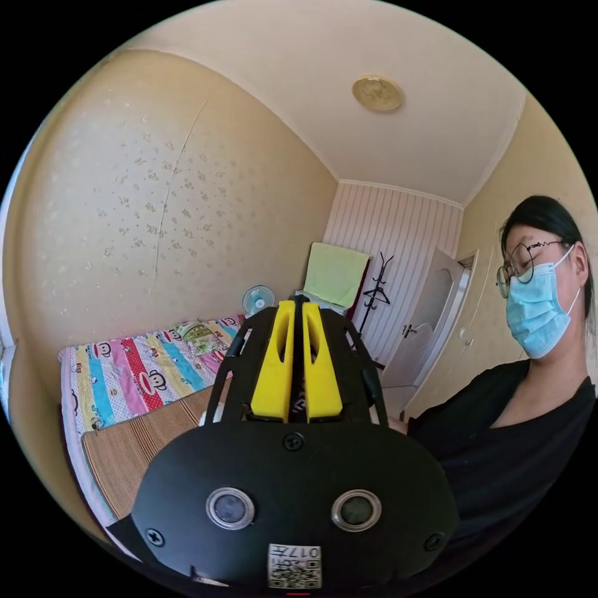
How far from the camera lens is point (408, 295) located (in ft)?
8.038

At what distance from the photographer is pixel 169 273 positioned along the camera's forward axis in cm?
121.3

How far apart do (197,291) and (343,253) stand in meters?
2.130

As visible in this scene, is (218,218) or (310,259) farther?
(310,259)

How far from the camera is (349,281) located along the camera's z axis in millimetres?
2666

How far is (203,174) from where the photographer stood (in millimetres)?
1093

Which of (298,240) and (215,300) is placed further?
(298,240)

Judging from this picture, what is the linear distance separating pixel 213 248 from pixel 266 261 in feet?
2.567

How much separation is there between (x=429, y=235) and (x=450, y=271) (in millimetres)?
689

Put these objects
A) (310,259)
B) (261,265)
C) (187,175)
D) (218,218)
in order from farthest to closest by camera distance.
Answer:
(310,259)
(261,265)
(218,218)
(187,175)

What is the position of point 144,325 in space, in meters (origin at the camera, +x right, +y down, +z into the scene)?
(-1.348, 0.160, 1.133)

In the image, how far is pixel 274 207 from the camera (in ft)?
6.262

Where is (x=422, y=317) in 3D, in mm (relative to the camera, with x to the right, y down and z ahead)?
(1670, 155, 2100)

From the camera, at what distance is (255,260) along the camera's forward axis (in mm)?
1997

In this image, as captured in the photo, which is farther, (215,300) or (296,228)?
(296,228)

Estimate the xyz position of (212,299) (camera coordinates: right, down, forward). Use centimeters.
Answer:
(-92.9, -7.8, 168.8)

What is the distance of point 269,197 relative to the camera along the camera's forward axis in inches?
70.50

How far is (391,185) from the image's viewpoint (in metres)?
2.401

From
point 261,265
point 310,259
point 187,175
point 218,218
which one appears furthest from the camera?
point 310,259

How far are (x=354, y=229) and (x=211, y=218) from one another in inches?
91.29

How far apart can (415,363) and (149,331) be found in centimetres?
348.8

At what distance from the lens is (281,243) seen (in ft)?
7.423

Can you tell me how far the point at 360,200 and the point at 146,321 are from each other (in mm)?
3470
